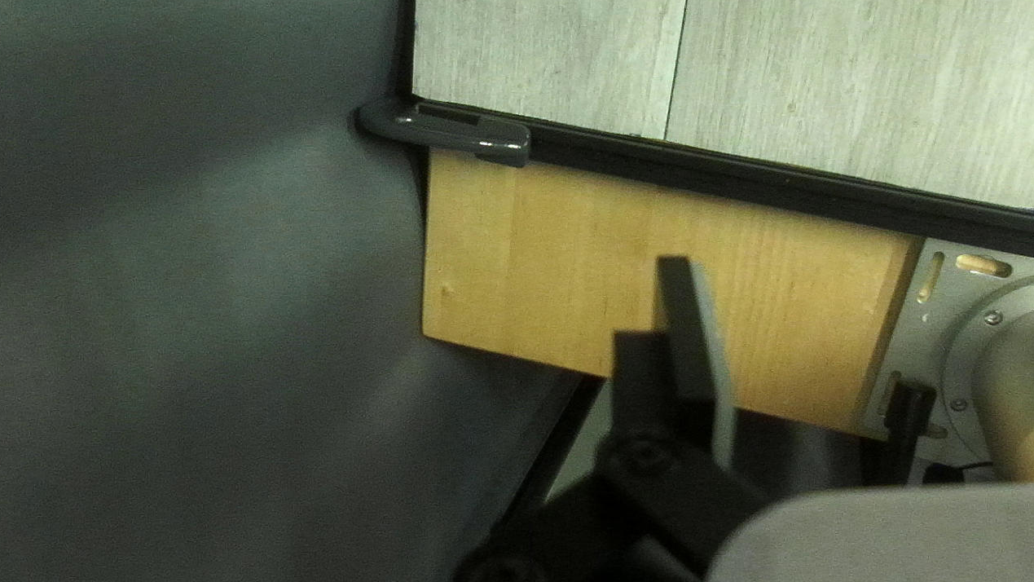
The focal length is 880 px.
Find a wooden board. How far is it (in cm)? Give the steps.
Location: (548, 235)
Edge pixels: (428, 236), (886, 335)
Apparent size = sqrt((886 - 428)**2 + (335 - 236)**2) = 469 px
True size ~ 28.9 cm
Distance = focal length * true size / apparent size = 880 * 28.9 / 469 = 54.2 cm
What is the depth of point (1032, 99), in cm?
44.9
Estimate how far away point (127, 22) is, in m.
0.345
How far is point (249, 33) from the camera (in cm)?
40.7
